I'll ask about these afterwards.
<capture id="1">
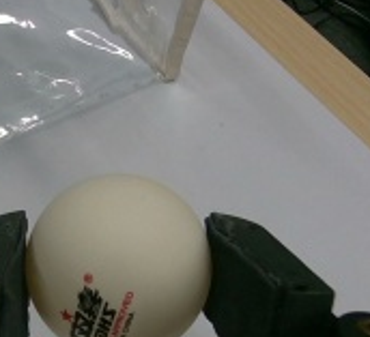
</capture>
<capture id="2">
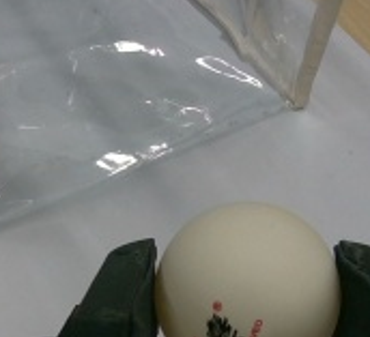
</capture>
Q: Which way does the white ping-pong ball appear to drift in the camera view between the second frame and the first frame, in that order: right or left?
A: left
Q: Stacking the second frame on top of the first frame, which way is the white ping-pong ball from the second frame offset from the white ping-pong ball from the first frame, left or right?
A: right
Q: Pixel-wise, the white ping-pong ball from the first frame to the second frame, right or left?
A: right
